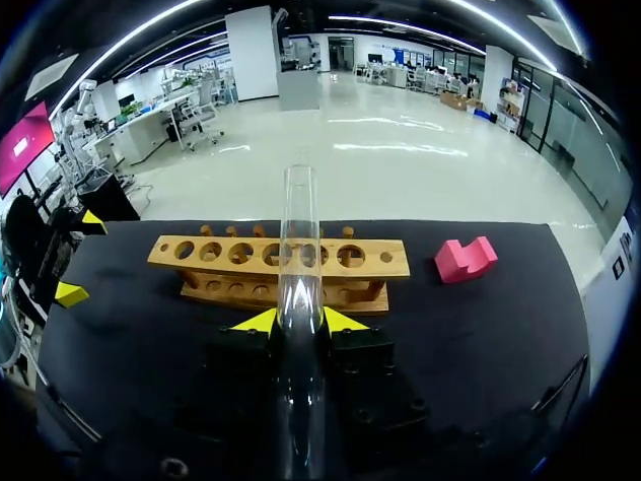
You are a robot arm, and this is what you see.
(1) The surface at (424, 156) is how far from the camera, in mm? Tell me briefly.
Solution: Along the camera's viewing axis, the surface at (424, 156) is 2150 mm out.
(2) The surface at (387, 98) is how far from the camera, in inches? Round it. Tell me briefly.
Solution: In this image, the depth of the surface at (387, 98) is roughly 148 in.
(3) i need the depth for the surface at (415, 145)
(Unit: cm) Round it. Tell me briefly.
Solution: The surface at (415, 145) has a depth from the camera of 231 cm.
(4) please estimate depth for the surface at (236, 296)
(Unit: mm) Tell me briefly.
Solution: The z-distance from the camera to the surface at (236, 296) is 217 mm.
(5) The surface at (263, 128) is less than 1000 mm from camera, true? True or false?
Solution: false
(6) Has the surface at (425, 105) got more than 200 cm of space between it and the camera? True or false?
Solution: true
